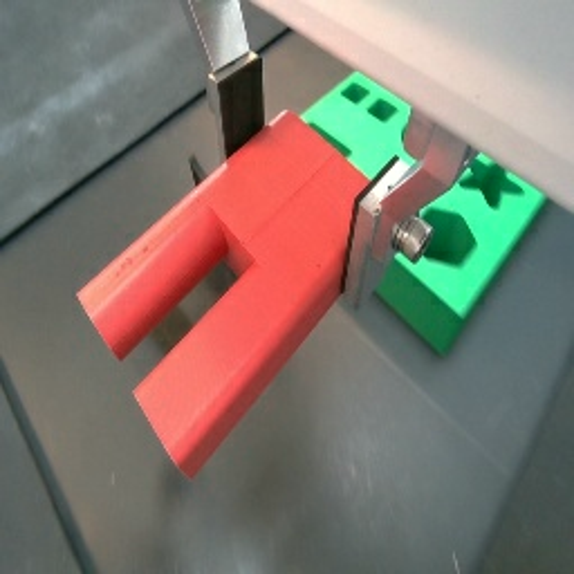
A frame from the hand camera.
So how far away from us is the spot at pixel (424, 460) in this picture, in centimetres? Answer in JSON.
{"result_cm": 26.7}

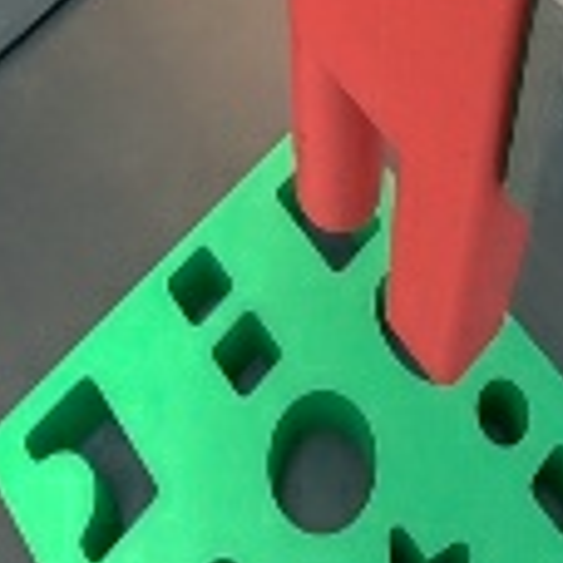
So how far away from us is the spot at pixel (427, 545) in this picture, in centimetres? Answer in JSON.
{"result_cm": 36.4}

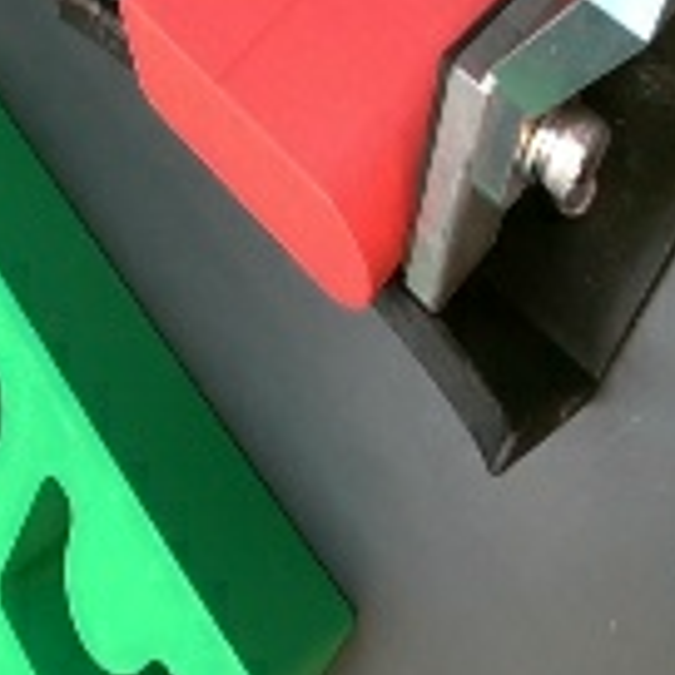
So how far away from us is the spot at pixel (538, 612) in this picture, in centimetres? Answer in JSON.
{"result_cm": 19.9}

